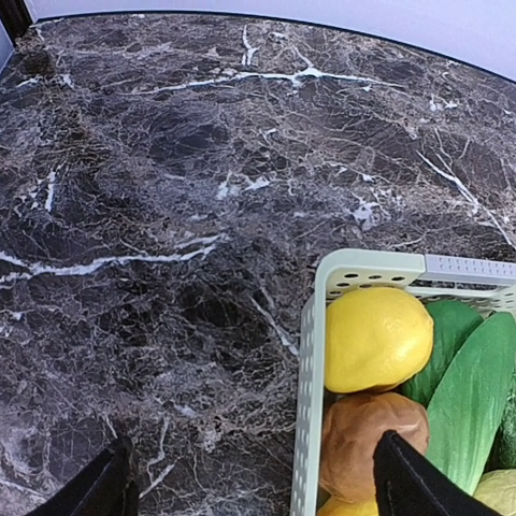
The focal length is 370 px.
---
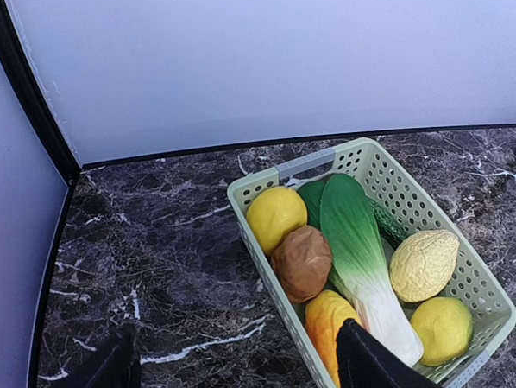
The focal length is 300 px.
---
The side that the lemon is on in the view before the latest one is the right.
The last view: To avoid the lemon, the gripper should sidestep left.
